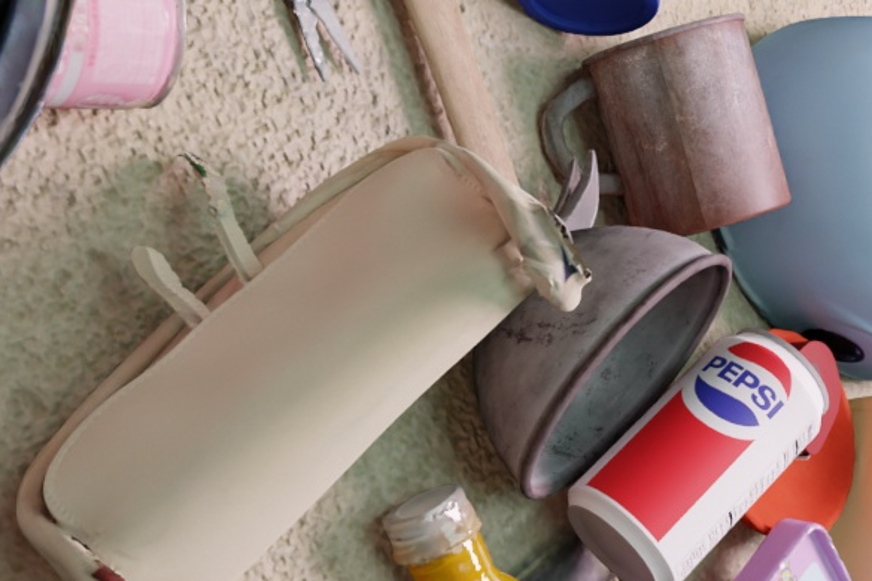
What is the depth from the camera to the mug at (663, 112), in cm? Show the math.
Edges: (547, 162), (766, 99)
True size parallel to the image plane ≈ 12.1 cm
Apparent size = √((766 - 547)² + (162 - 99)²) = 228 px
Focal length ≈ 1370 px
Distance from the camera = focal length × true size / apparent size = 1370 × 12.1 / 228 = 72.7 cm
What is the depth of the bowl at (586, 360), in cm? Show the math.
Edges: (720, 254), (520, 489)
True size parallel to the image plane ≈ 14.6 cm
Apparent size = √((720 - 520)² + (489 - 254)²) = 309 px
Distance from the camera = focal length × true size / apparent size = 1370 × 14.6 / 309 = 64.7 cm
